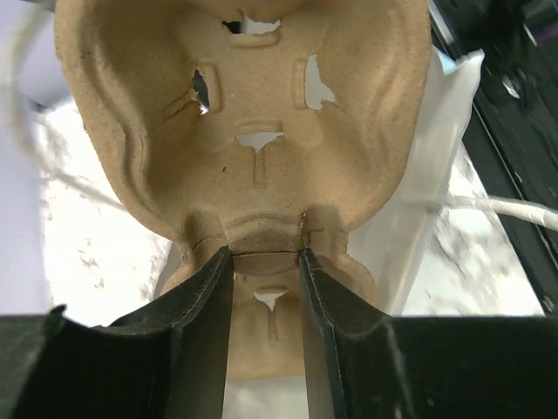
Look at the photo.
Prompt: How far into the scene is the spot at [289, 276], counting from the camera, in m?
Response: The spot at [289, 276] sits 0.16 m from the camera.

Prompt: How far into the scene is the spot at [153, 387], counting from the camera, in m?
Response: The spot at [153, 387] sits 0.06 m from the camera.

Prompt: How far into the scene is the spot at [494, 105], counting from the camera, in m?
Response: The spot at [494, 105] sits 0.42 m from the camera.

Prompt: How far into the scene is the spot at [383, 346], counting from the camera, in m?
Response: The spot at [383, 346] sits 0.04 m from the camera.

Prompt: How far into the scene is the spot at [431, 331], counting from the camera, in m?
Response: The spot at [431, 331] sits 0.03 m from the camera.

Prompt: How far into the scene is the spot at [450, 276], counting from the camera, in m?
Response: The spot at [450, 276] sits 0.40 m from the camera.

